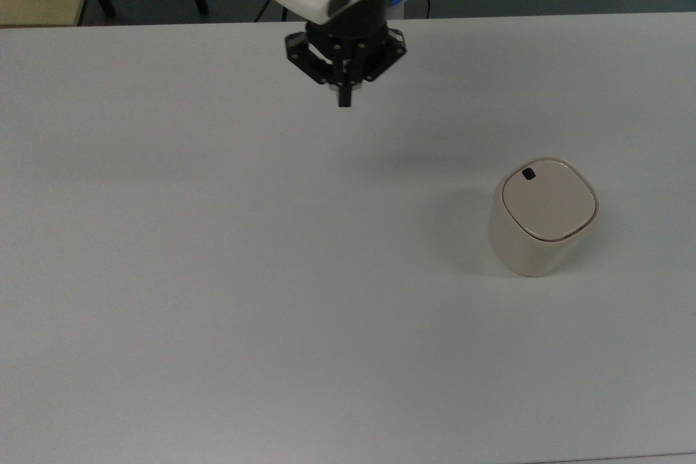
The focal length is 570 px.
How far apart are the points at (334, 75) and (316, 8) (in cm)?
16.7
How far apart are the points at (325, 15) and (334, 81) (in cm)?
16.2
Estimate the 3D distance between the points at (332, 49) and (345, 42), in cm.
1.6
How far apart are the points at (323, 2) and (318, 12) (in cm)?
0.9
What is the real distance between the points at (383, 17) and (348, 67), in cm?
10.1
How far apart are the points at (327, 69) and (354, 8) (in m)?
0.120
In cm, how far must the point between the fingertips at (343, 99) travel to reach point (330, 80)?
4.5
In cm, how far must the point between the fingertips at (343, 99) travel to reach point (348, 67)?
4.6
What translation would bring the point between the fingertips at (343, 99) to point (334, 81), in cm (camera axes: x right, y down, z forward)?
-0.4, -0.9, -4.7
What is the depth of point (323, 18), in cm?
47.6
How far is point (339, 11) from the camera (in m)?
0.524
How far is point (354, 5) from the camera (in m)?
0.518
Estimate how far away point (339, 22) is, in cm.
53.4
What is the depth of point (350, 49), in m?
0.599
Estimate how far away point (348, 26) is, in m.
0.539
